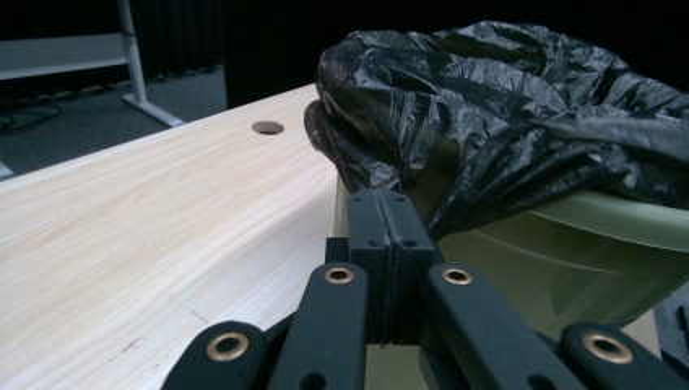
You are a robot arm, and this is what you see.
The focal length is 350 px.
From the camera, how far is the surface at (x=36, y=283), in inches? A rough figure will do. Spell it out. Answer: eleven inches
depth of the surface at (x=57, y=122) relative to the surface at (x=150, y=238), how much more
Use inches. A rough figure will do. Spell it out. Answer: fifty-five inches
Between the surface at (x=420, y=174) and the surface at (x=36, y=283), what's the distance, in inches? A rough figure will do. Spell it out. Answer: twelve inches
